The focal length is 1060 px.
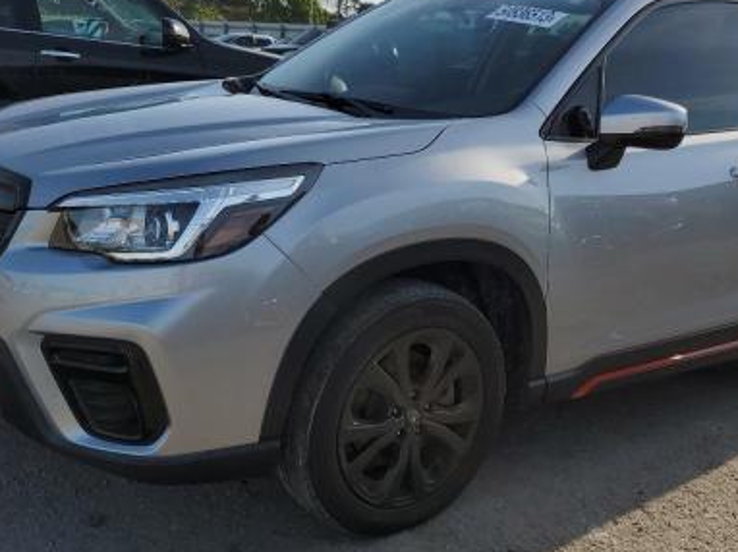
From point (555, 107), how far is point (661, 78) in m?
0.60

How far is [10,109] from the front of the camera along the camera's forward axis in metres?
4.00

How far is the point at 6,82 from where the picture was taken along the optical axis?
704 centimetres

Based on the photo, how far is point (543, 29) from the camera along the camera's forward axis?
3666 millimetres

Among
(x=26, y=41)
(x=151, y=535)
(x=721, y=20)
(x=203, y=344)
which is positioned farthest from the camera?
(x=26, y=41)

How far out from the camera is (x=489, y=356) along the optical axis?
10.7 feet

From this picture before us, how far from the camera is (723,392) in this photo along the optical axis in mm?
4669

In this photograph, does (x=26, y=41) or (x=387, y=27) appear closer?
(x=387, y=27)

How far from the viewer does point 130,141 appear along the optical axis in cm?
305

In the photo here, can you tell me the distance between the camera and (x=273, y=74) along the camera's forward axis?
433cm

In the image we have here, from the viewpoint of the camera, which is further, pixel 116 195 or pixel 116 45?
pixel 116 45

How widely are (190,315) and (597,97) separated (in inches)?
64.1

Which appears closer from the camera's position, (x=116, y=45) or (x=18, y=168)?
(x=18, y=168)

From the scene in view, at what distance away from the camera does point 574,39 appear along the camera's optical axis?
140 inches

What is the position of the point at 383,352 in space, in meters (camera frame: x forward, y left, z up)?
(3.01, -0.04, -0.22)

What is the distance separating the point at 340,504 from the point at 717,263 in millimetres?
1718

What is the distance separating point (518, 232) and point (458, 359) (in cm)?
43

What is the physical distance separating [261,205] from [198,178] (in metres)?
0.18

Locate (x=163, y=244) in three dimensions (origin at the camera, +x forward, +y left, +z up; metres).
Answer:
(2.73, 0.52, 0.08)

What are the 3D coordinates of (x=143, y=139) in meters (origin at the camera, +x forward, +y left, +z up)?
(3.06, 0.64, 0.39)

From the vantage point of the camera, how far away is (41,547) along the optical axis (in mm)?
3147

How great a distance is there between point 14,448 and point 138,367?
1.28 m

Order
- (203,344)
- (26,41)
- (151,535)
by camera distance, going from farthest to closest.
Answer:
(26,41) → (151,535) → (203,344)
